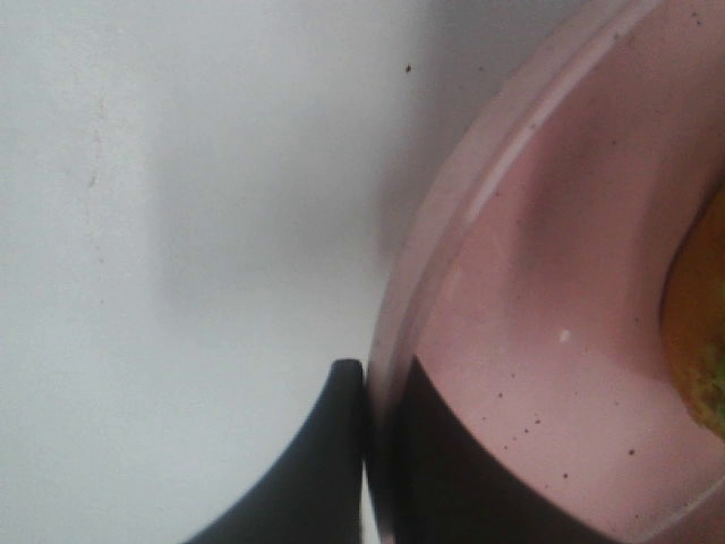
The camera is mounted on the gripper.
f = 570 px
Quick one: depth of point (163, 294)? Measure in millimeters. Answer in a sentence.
The camera is separated from point (163, 294) by 160 millimeters.

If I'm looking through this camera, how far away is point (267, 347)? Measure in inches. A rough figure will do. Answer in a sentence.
In camera coordinates, point (267, 347) has a depth of 7 inches.

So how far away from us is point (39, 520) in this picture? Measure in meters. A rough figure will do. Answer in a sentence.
From the viewpoint of this photo, point (39, 520) is 0.19 meters away.

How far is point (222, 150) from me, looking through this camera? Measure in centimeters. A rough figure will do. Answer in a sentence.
In this image, the depth of point (222, 150) is roughly 14 centimeters.

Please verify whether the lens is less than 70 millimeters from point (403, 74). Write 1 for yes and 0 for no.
0

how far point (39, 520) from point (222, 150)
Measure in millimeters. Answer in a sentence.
The distance separating point (39, 520) and point (222, 150) is roughly 140 millimeters.

